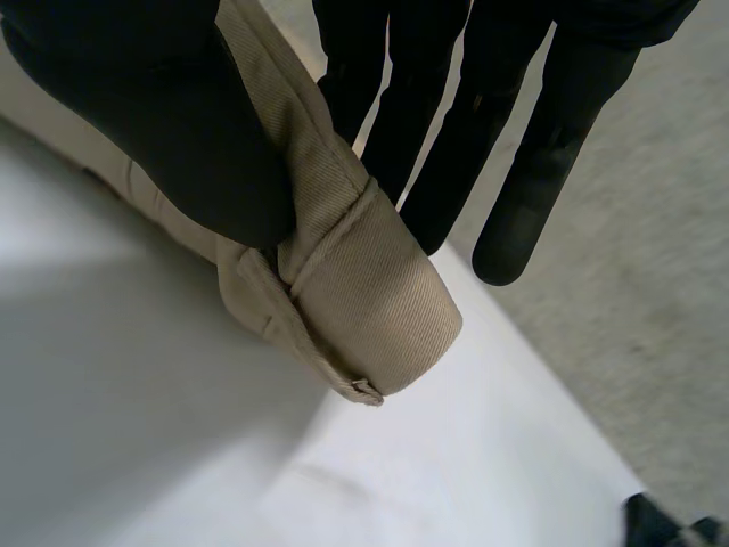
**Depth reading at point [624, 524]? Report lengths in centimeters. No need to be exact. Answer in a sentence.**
Along the camera's viewing axis, point [624, 524] is 39 cm out.

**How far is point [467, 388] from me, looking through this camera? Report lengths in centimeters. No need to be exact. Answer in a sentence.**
The picture puts point [467, 388] at a depth of 34 cm.

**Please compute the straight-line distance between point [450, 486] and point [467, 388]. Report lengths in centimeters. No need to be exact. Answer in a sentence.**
The direct distance between point [450, 486] and point [467, 388] works out to 12 cm.

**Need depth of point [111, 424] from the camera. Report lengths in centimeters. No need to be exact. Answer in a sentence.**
In camera coordinates, point [111, 424] has a depth of 13 cm.

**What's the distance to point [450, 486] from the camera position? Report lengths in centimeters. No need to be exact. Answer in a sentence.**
Point [450, 486] sits 23 cm from the camera.

